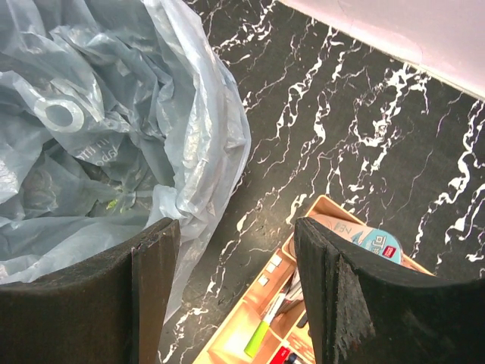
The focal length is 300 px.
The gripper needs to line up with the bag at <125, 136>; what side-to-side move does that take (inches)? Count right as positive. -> -4.9
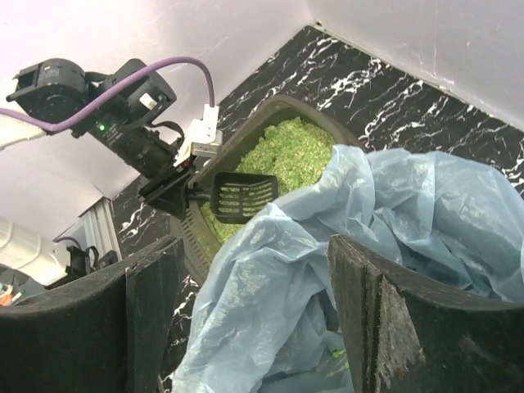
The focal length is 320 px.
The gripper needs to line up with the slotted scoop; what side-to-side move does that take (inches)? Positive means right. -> -1.1
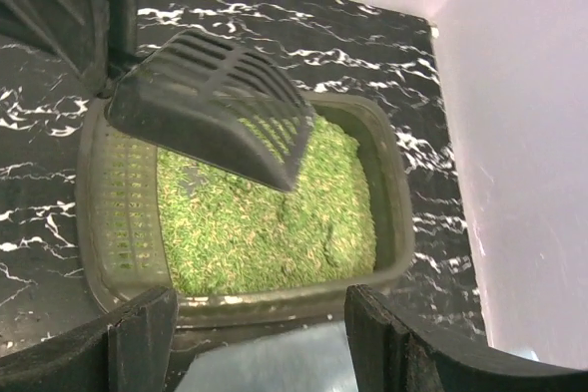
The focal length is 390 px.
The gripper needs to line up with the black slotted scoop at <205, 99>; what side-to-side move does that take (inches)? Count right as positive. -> -0.9
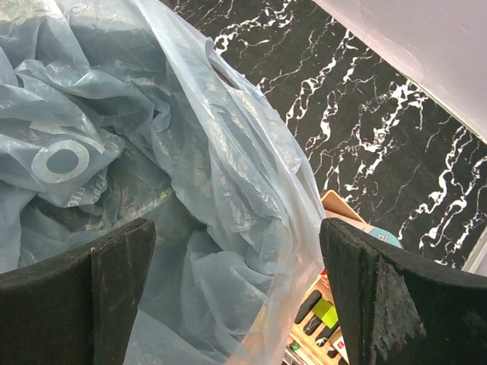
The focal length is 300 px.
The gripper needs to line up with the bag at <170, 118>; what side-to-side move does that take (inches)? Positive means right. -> -2.0
